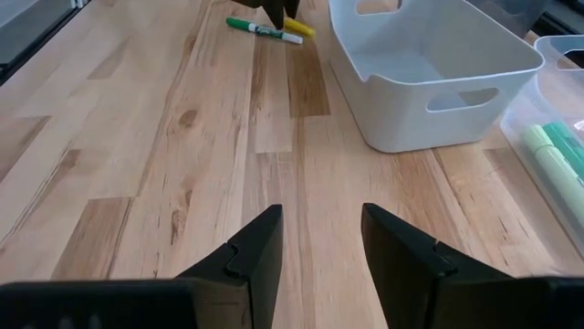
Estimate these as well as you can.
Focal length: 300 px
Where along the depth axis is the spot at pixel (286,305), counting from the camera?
7.4 inches
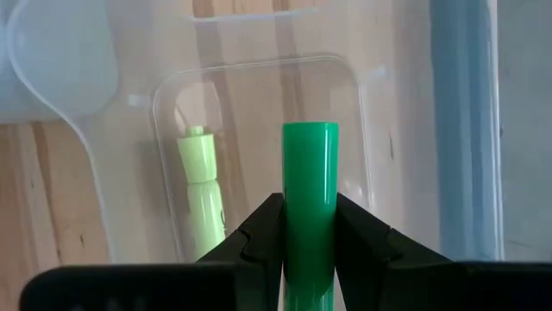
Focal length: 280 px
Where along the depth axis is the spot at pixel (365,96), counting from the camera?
6.5 inches
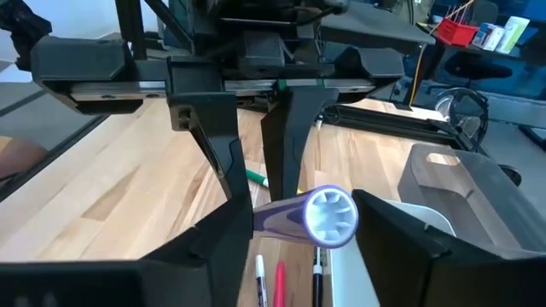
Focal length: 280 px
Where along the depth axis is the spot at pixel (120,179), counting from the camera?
15.9 inches
